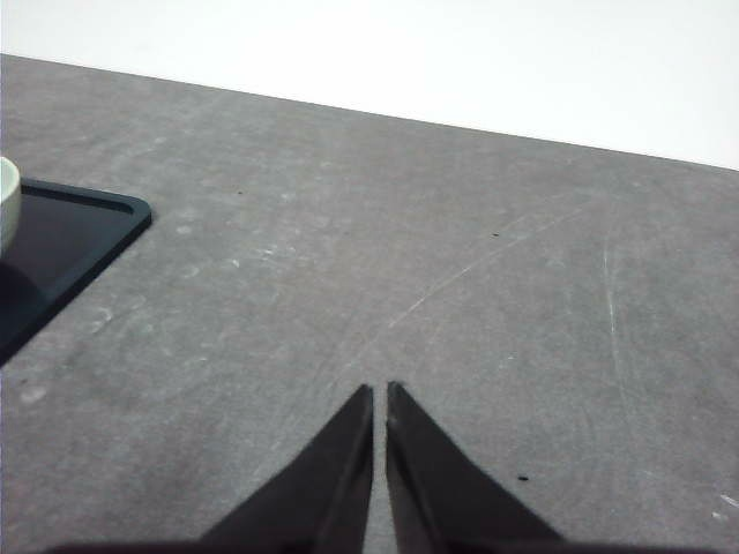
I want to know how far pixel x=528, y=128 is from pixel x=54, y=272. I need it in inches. 22.1
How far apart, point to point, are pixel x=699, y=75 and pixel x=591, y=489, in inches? 22.6
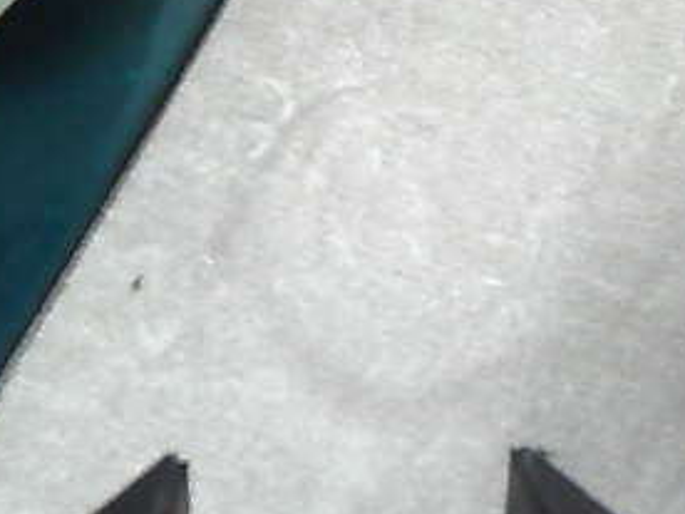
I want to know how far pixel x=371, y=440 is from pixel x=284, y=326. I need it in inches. 1.3
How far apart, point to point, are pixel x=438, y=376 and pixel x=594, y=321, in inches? 1.6
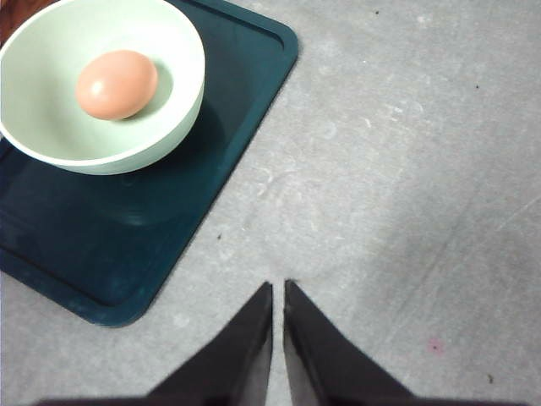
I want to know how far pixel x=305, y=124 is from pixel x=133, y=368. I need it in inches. 8.1
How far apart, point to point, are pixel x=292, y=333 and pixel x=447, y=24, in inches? 13.2
